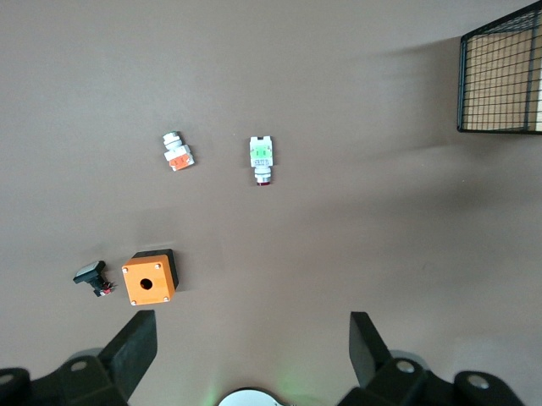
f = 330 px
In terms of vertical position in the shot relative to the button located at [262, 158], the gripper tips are further down.
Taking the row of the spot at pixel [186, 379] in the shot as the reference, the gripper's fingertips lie above it.
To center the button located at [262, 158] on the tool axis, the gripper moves 0.008 m left and 0.109 m up.
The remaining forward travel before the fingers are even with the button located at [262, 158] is 0.401 m.
